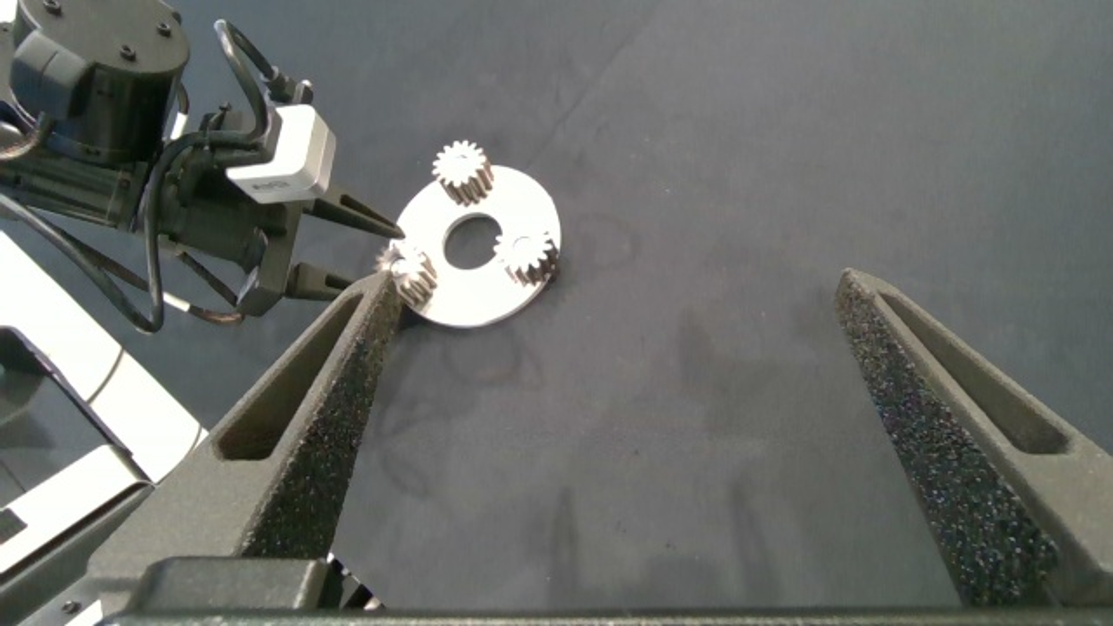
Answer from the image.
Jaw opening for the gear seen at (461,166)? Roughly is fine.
0.04 metres

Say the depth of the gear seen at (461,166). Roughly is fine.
0.43 metres

